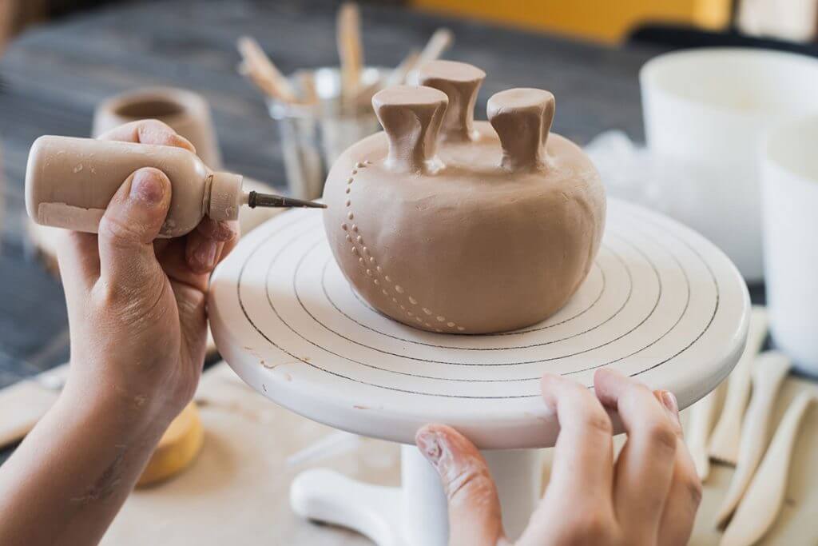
> Before I do anything, I need to know how wide the clay vase at [464, 208] is.
About 12.5 cm.
> How wide is the white squeeze bottle from the gripper's point of view?
About 4.3 cm.
> How far off is the white squeeze bottle from whoever took this picture?
About 55.5 cm.
> How long is the white squeeze bottle, measured along its longest visible side?
About 13.3 cm.
